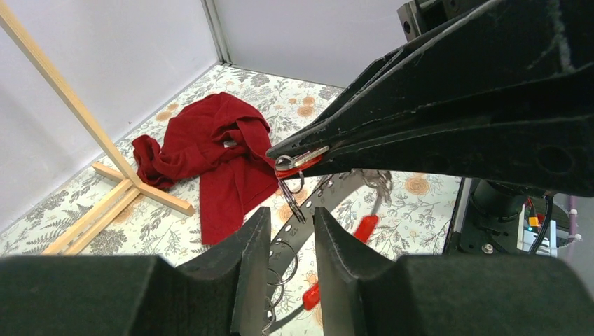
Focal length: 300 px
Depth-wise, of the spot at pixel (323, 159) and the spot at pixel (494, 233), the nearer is the spot at pixel (323, 159).
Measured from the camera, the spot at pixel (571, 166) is 7.1 centimeters away.
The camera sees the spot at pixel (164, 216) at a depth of 53.0 centimeters.
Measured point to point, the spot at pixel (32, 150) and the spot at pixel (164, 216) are 30.2 centimeters apart.
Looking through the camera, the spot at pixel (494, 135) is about 8.2 centimeters away.
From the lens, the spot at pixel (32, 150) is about 57.1 centimeters away.
